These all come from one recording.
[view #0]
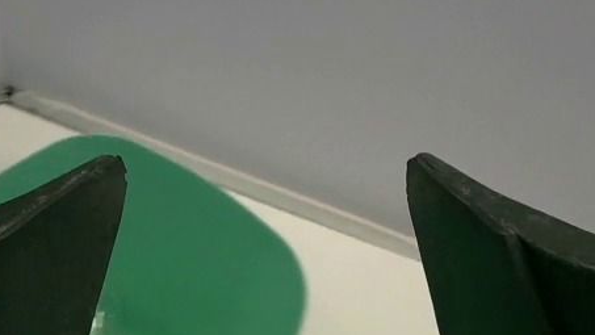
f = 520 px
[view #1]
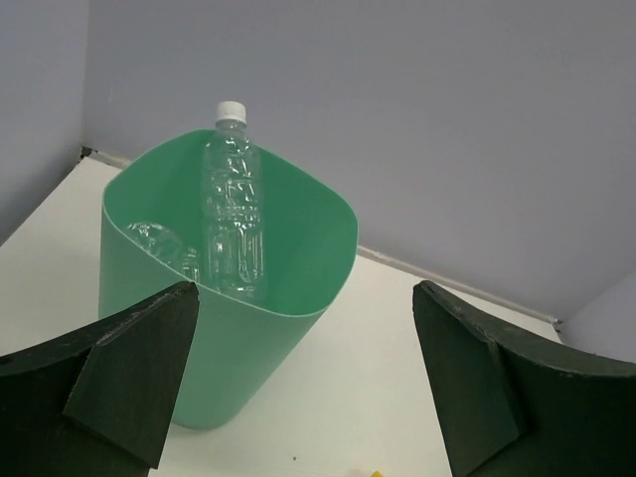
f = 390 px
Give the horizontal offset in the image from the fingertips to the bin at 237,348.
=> 6.1 cm to the left
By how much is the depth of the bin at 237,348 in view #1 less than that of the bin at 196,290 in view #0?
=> 10.8 cm
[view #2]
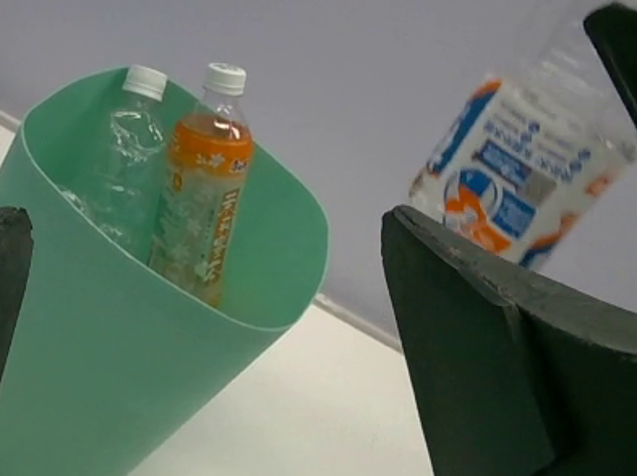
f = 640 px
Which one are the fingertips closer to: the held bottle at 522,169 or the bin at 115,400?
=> The held bottle
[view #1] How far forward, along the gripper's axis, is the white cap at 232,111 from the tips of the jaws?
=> Roughly 27.7 cm
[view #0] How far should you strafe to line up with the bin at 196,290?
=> 6.6 cm to the left
